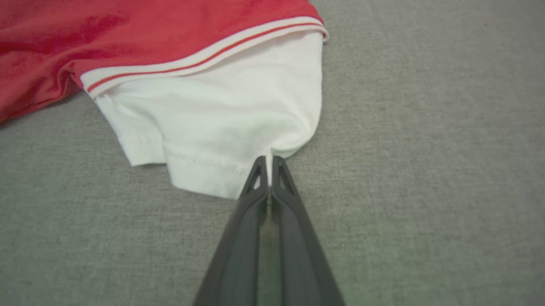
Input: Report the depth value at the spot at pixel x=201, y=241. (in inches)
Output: 3.6 inches
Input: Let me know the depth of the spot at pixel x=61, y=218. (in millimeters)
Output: 98 millimeters
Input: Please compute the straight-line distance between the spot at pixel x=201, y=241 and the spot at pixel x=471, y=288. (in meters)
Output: 0.109 meters
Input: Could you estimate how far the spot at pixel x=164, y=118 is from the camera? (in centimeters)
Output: 10.1 centimeters
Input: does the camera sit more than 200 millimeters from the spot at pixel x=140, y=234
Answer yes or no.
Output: no
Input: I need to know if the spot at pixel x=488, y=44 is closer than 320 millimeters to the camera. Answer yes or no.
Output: yes
